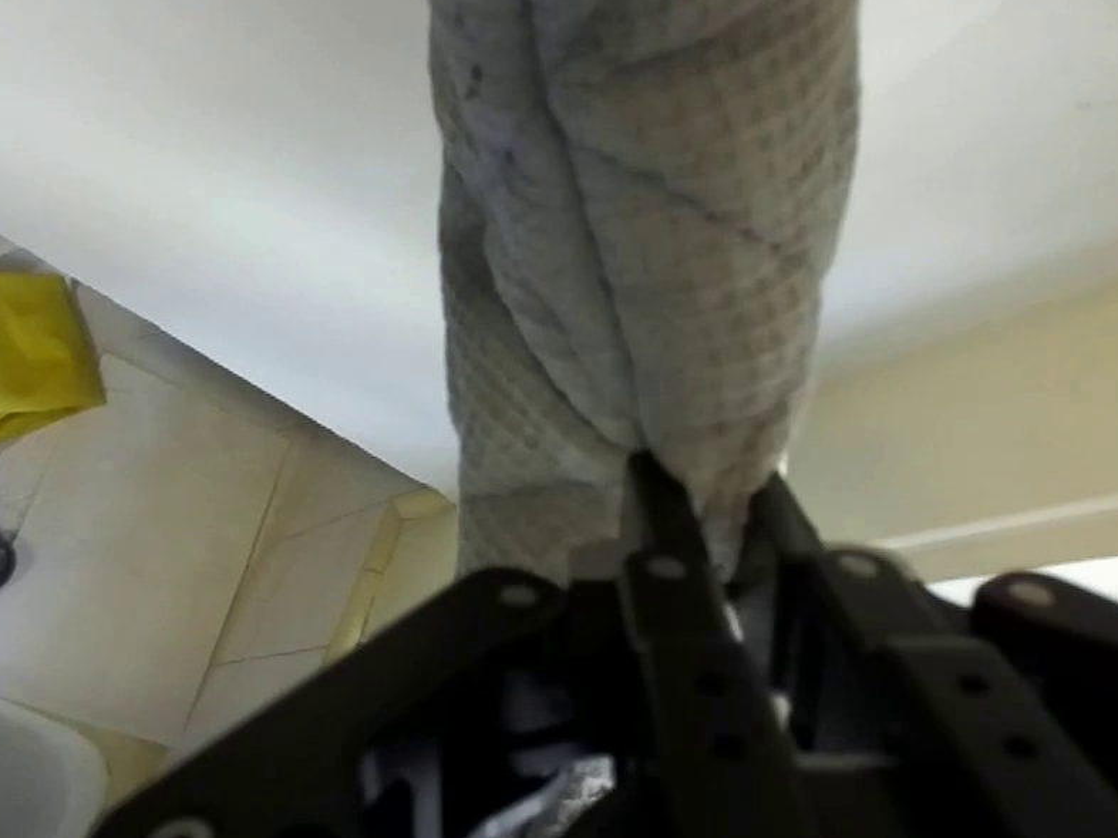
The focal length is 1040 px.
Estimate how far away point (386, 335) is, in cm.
48.8
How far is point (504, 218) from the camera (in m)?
0.14
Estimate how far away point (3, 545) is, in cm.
76.8
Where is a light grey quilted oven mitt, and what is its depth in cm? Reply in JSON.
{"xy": [643, 41], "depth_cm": 12.3}
